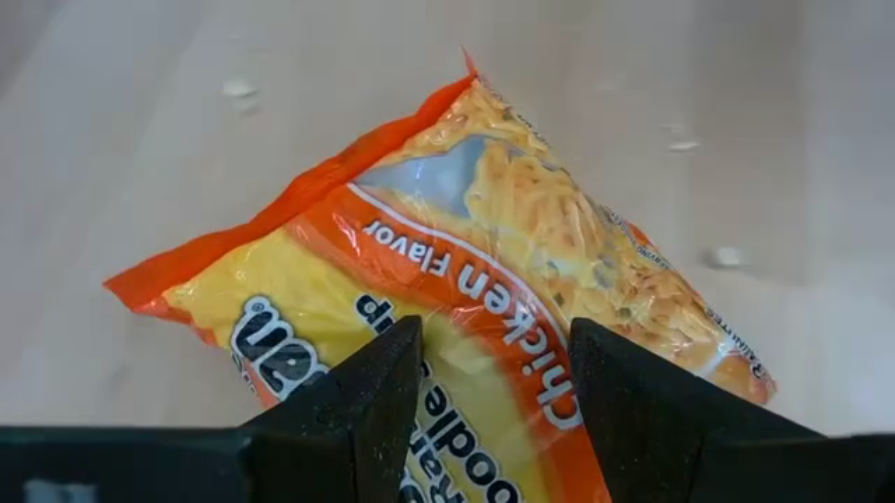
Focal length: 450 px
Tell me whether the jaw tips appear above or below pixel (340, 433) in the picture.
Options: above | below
above
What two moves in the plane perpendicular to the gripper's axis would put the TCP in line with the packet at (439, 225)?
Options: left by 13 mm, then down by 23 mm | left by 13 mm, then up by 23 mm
left by 13 mm, then up by 23 mm
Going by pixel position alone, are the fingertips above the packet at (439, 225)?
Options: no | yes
no
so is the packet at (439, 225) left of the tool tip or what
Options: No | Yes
Yes
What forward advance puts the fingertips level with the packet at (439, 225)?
14 mm
